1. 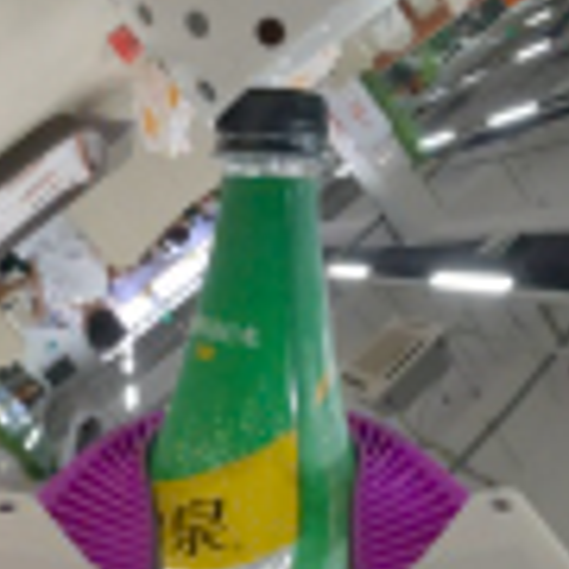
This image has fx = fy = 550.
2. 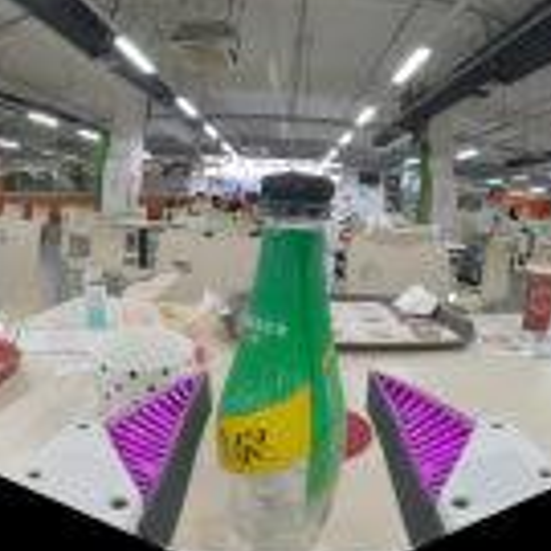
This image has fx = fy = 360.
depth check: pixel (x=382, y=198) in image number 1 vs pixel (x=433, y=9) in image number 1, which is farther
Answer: Pixel (x=382, y=198) in image number 1
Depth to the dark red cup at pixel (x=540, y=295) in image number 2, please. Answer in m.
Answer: 0.54 m
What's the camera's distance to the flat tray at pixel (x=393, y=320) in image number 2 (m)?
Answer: 0.63 m
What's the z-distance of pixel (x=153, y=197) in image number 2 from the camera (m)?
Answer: 6.37 m
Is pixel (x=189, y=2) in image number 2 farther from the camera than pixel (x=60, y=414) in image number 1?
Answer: No
